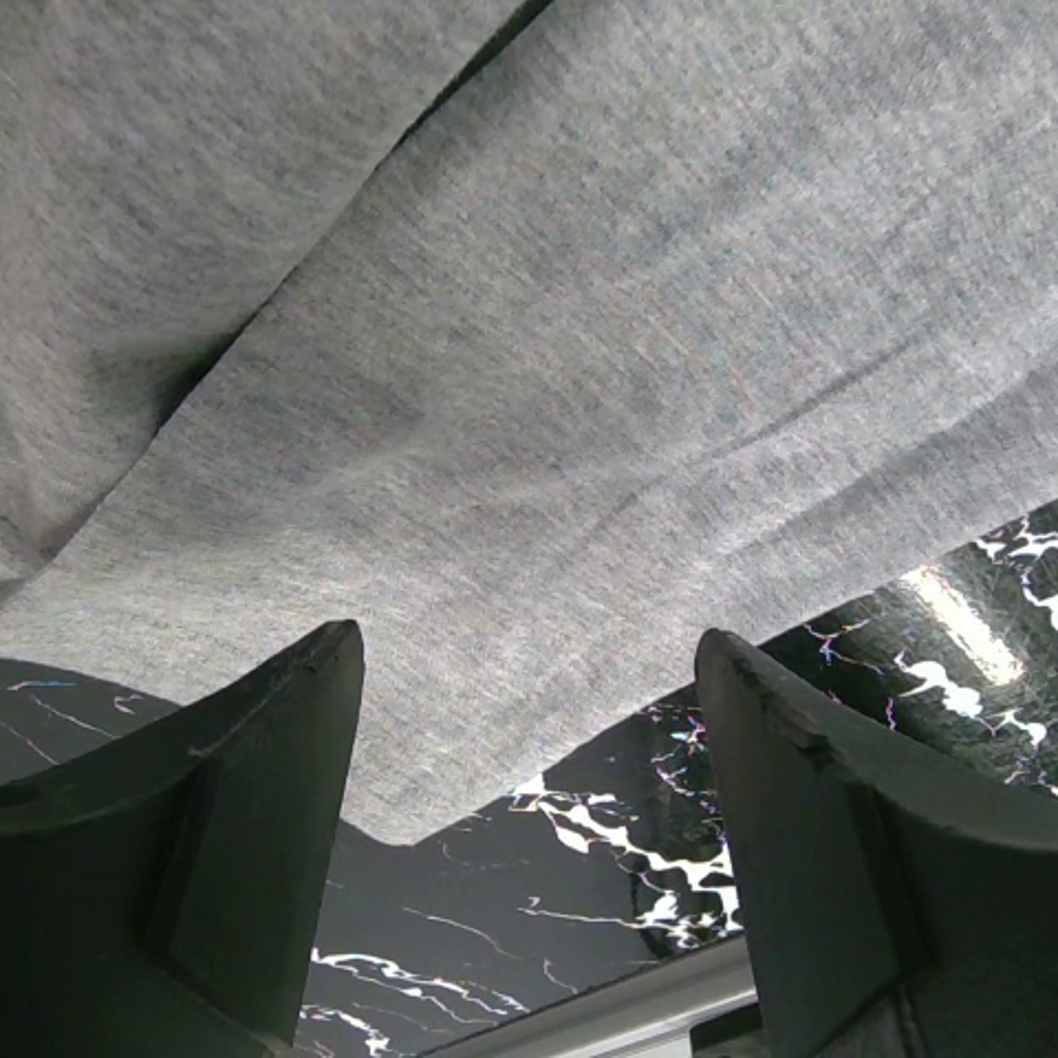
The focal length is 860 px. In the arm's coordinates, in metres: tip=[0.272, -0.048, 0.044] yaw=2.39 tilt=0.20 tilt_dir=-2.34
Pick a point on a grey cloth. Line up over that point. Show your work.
Grey cloth: at (741, 303)
Spot straight below the gripper: (531, 530)
Gap right in the image ~ 0.036 m
Gap up in the image ~ 0.050 m
Image right, in the arm's axes = (cos(yaw), sin(yaw)) = (cos(2.39), sin(2.39)) = (-0.731, 0.683)
Image up, in the arm's axes = (-sin(yaw), cos(yaw)) = (-0.683, -0.731)
Move = gap right * image right + gap up * image up = 0.036 * (-0.731, 0.683) + 0.050 * (-0.683, -0.731) = (-0.060, -0.012) m
Goal = tip + move = (0.272, -0.048) + (-0.060, -0.012) = (0.212, -0.060) m
Length of the move = sqrt((-0.060)**2 + (-0.012)**2) = 0.061 m
Lined up before moving (within 0.02 m)? 0.061 >= 0.02, so no
